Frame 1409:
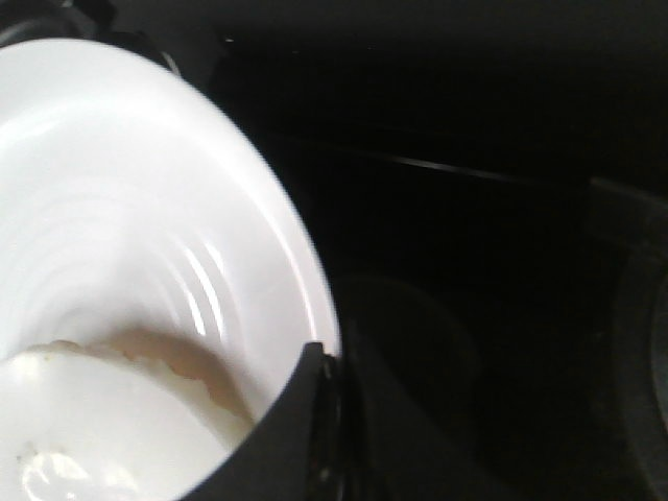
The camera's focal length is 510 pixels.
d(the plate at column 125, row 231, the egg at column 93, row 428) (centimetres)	5.3
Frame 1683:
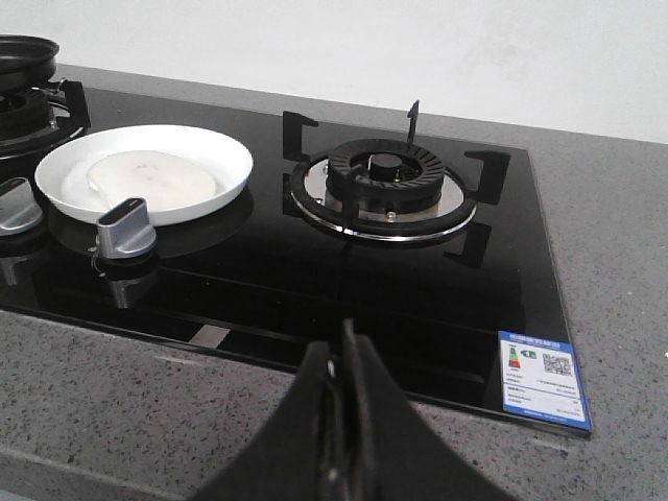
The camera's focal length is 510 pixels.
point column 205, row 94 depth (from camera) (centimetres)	73.2
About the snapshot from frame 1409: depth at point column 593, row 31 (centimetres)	24.4
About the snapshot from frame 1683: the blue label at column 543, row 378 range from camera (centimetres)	30.6
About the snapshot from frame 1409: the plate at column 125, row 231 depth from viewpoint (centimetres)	14.6
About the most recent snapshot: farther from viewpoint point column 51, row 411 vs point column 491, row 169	point column 491, row 169
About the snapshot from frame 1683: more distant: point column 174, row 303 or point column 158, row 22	point column 158, row 22
